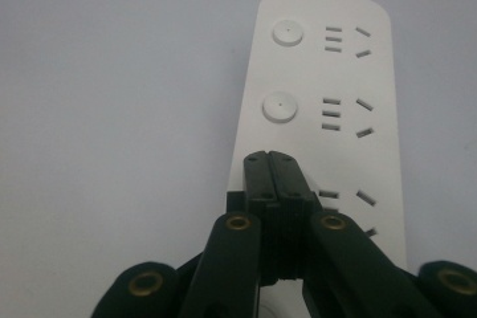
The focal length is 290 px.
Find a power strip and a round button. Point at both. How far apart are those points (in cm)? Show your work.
Power strip: at (318, 115), depth: about 12.3 cm
Round button: at (280, 102), depth: about 12.4 cm
Gap across the image: about 1.7 cm
Depth gap = 12.4 - 12.3 = 0.1 cm
Total distance = sqrt(gap across the image^2 + depth gap^2) = sqrt(1.7^2 + 0.1^2) = 1.7 cm
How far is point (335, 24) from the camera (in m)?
0.143
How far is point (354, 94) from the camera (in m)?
0.127
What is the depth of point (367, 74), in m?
0.131
